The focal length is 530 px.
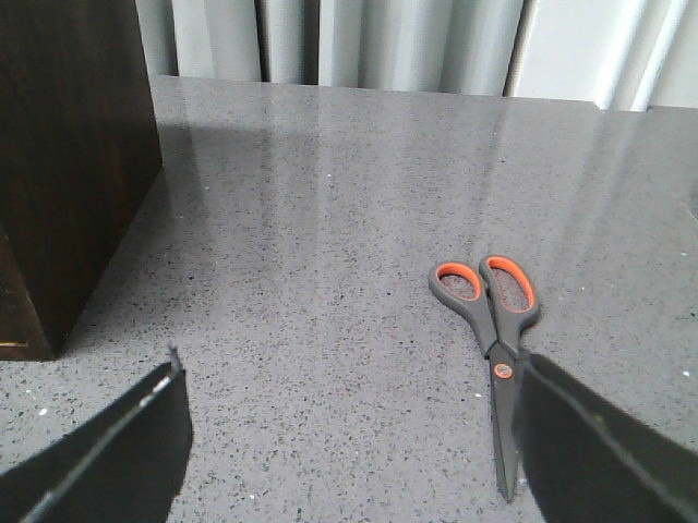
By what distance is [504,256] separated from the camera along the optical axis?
0.423 metres

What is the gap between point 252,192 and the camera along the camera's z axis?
49.8cm

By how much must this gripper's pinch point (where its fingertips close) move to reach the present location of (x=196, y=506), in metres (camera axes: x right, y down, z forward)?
(-0.077, 0.093, 0.146)

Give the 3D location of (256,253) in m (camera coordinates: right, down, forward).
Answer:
(-0.077, 0.003, 0.425)

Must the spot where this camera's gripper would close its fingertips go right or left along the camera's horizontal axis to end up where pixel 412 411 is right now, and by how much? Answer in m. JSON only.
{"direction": "right", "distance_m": 0.034}

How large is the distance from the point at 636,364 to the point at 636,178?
0.284 meters

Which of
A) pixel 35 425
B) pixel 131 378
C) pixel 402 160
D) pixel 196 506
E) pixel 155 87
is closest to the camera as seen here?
pixel 196 506

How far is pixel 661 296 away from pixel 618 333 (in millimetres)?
65

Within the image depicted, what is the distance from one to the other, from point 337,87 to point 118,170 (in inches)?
14.94

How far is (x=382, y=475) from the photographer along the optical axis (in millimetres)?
282

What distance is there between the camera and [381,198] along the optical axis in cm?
50.4

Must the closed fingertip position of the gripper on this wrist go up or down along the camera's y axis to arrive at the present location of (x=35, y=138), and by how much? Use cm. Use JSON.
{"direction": "up", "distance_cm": 9.2}

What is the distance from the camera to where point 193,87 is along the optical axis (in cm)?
68.7

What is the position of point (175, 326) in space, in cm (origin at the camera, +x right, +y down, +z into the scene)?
(-11.9, 5.1, 35.7)

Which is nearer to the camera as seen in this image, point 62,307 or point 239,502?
point 239,502

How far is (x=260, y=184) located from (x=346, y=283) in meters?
0.163

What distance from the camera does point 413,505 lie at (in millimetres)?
270

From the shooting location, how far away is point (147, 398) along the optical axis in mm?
93

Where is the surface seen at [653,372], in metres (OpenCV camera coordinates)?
(0.196, 0.079, 0.351)

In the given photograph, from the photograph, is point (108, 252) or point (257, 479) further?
point (108, 252)

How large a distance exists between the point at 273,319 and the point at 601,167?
41.1cm

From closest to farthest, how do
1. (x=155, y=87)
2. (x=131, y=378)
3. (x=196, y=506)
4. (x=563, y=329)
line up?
(x=196, y=506) < (x=131, y=378) < (x=563, y=329) < (x=155, y=87)

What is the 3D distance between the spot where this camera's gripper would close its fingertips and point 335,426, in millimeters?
198

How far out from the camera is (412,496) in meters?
0.274

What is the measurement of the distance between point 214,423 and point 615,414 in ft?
0.839

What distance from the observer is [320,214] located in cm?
47.5
